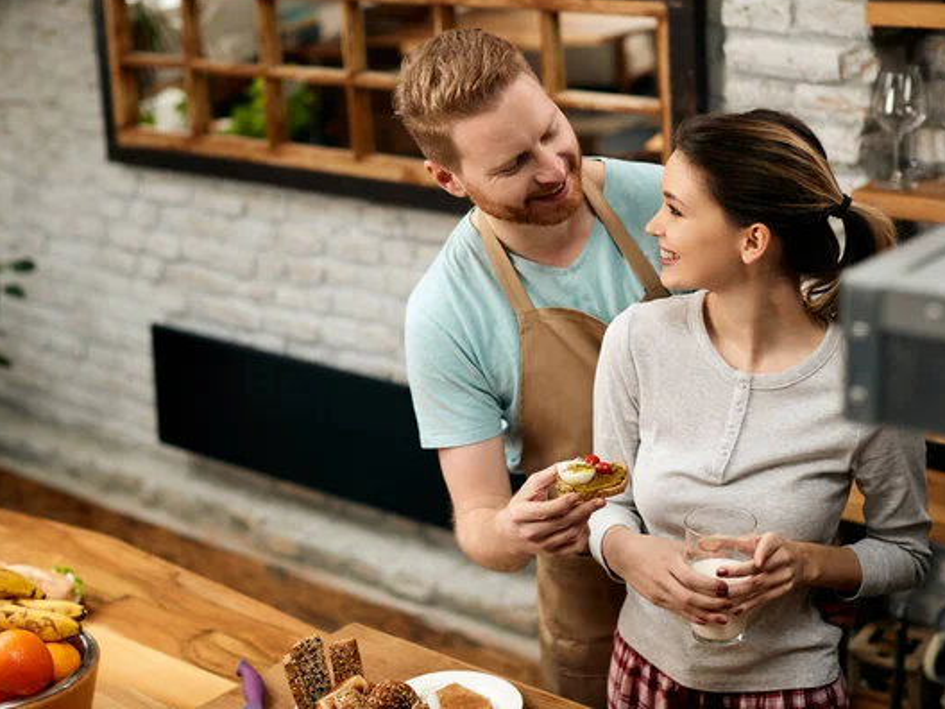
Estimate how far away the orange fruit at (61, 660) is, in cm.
195.6
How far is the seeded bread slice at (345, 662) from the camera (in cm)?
201.6
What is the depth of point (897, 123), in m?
3.121
